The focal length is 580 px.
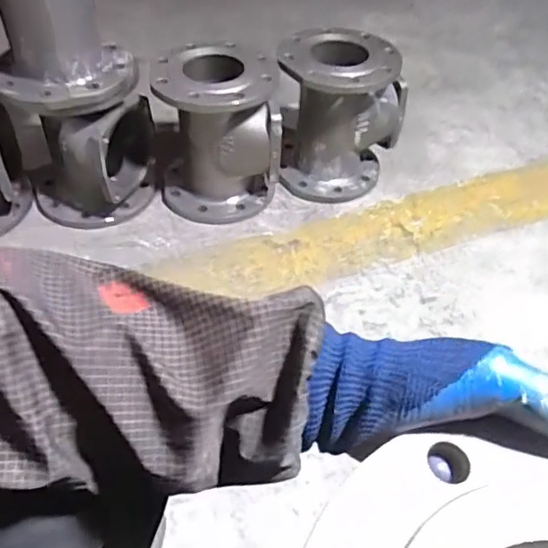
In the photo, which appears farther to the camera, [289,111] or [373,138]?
[289,111]

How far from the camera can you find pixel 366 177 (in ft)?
3.591

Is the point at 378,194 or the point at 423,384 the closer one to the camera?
the point at 423,384

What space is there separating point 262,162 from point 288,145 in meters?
0.211

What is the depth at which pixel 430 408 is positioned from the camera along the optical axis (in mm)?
246

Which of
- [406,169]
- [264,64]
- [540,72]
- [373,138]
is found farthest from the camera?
[540,72]

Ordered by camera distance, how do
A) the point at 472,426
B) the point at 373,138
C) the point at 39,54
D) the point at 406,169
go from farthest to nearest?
1. the point at 406,169
2. the point at 373,138
3. the point at 39,54
4. the point at 472,426

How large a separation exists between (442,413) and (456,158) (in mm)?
1002

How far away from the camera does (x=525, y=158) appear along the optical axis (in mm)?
1159

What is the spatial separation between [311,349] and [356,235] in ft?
2.543

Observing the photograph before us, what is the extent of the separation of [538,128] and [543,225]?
0.311 meters

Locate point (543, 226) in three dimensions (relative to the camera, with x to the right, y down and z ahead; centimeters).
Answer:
(48.6, -8.6, 103.9)

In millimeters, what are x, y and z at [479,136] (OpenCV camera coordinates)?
(432, -290, 1208)

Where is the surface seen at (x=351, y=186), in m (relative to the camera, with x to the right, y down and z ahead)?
(0.144, -0.162, 1.072)

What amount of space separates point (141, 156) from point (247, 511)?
63.0 centimetres

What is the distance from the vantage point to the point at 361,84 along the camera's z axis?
928mm

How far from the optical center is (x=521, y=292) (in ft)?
3.043

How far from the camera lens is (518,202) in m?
1.075

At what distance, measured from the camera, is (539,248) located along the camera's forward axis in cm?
100.1

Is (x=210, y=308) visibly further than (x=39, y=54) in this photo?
No

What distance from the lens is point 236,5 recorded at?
1.562 meters

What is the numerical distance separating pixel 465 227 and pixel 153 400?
884 millimetres

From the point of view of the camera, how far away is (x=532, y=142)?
1.193 m
